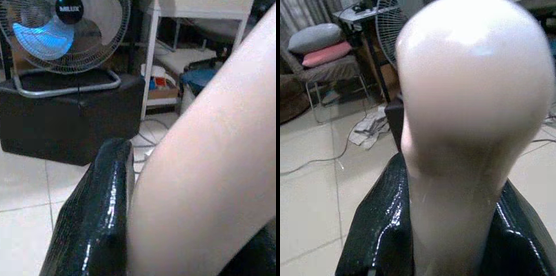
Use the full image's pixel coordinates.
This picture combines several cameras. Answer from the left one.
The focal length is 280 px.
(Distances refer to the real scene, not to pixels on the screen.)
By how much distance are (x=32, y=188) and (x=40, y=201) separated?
6.7cm

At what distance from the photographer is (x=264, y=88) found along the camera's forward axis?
0.214 ft

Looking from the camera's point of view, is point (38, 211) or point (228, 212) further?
point (38, 211)

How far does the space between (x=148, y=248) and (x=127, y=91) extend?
1046 millimetres

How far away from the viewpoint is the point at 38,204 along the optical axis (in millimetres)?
925

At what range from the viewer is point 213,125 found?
0.07 meters

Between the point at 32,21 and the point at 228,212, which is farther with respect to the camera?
the point at 32,21

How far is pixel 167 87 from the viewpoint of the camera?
1.44 m

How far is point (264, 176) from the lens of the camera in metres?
0.07

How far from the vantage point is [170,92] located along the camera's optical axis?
1427 mm

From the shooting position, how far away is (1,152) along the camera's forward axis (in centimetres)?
111.1

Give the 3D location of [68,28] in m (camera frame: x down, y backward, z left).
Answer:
(-0.354, -0.885, 0.224)

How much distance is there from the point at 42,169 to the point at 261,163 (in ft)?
3.50

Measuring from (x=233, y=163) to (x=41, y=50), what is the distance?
0.94 metres

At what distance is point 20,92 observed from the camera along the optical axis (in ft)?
3.03

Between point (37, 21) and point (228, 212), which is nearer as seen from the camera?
point (228, 212)

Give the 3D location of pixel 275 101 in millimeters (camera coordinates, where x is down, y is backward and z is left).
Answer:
(-8, -64, -32)
